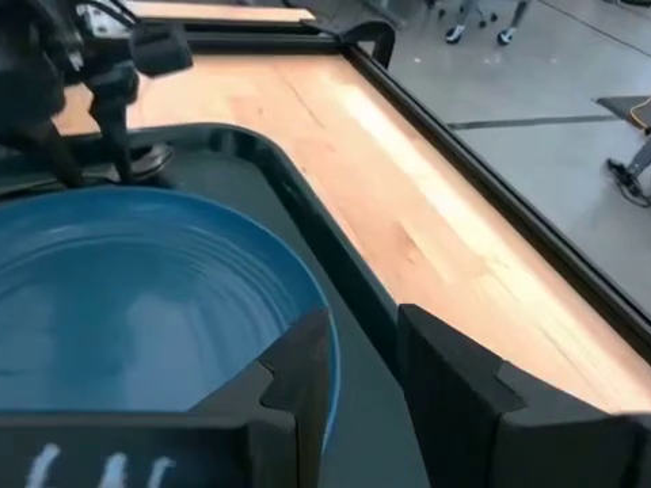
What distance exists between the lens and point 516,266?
14.27 inches

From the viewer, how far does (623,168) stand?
227.4cm

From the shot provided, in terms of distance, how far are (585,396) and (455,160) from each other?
264mm

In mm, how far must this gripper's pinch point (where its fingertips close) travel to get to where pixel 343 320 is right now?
181

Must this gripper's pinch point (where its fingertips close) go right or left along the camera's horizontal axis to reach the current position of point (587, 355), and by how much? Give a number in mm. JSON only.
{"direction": "right", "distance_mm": 172}

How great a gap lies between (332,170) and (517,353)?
228 mm

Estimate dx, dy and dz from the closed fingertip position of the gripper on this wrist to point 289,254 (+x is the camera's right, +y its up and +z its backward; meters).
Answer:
(-0.032, 0.013, -0.173)

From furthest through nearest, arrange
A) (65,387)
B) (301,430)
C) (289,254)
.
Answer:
(289,254), (65,387), (301,430)

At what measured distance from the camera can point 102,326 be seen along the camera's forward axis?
24.7 centimetres

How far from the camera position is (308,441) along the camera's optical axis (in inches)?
2.64

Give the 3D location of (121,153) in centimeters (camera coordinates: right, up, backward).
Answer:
(-14.8, 6.5, -31.5)

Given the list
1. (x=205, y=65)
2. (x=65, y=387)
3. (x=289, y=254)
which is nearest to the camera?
(x=65, y=387)

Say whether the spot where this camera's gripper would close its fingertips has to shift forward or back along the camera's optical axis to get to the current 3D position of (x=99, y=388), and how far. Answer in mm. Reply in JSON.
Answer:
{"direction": "forward", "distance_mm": 111}

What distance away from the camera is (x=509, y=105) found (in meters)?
2.688

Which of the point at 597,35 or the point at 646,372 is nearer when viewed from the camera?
the point at 646,372

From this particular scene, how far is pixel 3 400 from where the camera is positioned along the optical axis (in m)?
0.205

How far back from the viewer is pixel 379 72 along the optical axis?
0.581 metres

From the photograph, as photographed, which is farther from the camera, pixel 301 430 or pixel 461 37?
pixel 461 37

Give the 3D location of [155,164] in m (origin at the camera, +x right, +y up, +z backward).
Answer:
(-0.139, 0.065, -0.355)

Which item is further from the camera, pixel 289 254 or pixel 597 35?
pixel 597 35

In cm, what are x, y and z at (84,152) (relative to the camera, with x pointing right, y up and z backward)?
(-18.2, 6.9, -32.8)

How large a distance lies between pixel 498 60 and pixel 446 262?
3.393m

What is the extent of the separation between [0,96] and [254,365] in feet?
0.752

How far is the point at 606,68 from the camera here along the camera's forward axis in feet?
11.707

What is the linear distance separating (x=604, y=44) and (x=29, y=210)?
505.8 cm

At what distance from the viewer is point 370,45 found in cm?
66.2

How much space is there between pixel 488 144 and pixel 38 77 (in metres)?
2.338
